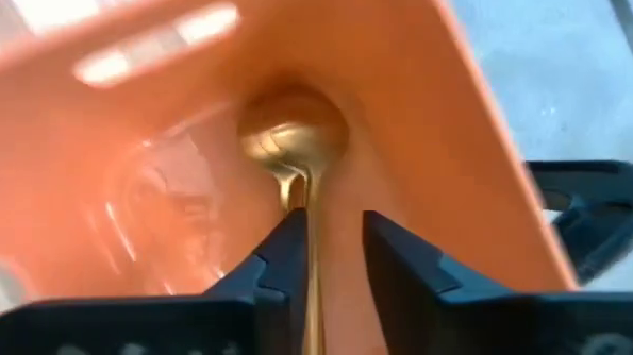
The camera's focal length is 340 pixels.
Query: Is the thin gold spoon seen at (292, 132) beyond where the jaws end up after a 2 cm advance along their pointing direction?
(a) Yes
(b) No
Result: (a)
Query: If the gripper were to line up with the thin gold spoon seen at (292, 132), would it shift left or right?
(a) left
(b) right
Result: (a)
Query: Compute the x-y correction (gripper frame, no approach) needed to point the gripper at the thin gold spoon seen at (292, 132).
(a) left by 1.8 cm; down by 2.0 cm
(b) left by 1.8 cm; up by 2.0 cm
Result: (b)
